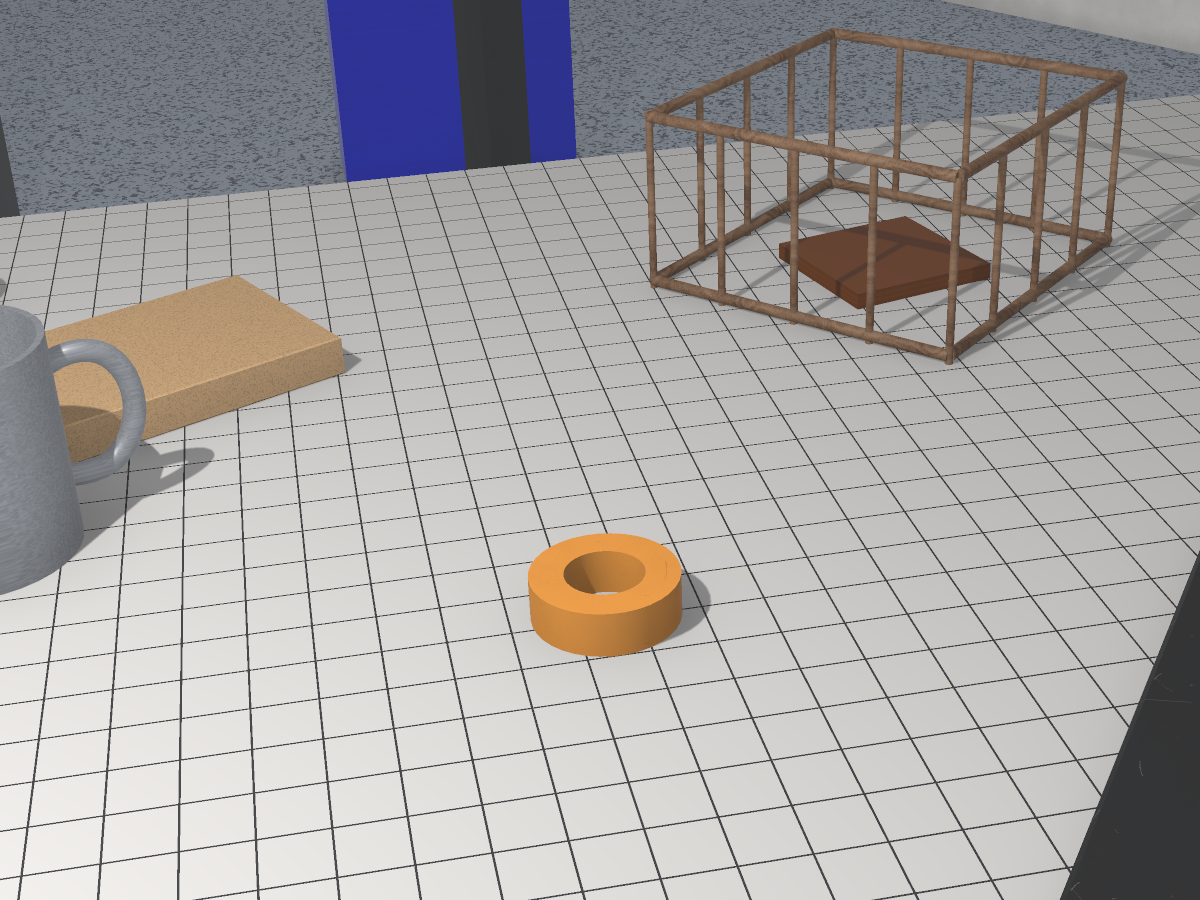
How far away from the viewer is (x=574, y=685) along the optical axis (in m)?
0.683

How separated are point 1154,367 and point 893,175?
25.9 cm

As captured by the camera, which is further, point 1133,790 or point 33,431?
point 33,431

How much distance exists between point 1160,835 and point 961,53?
0.580 m

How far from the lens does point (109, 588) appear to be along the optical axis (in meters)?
0.757

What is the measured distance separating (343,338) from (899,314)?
0.292 metres

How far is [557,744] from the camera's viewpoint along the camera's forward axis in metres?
0.652

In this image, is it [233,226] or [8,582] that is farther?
[233,226]

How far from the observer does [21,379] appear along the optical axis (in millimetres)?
733

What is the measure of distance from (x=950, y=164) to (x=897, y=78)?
10.9 cm

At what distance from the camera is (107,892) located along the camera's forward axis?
59.3cm

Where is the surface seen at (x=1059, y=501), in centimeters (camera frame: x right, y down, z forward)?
(19.6, 2.2, 78.8)

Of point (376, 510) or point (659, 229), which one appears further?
point (659, 229)

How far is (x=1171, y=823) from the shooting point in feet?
1.912

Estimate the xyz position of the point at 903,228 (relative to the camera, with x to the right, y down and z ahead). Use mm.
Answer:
(173, -126, 1051)

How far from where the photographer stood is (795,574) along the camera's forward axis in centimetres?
74.5

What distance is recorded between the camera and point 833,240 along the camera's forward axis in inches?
40.90
